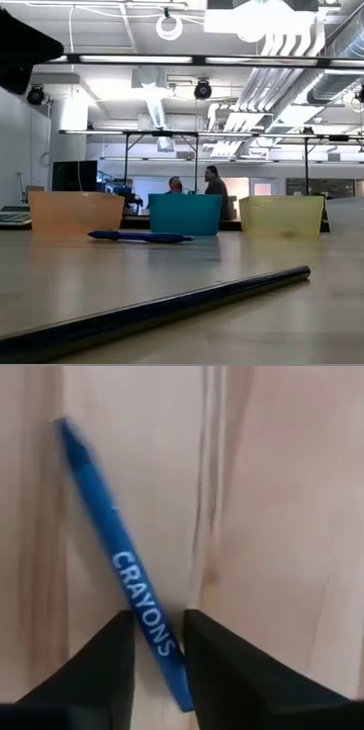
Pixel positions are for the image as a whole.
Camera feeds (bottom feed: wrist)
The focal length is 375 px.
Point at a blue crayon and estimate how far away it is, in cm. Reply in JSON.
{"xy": [120, 560], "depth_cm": 9.6}
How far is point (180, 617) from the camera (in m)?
0.105
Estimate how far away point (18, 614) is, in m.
0.105
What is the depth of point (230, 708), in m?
0.070
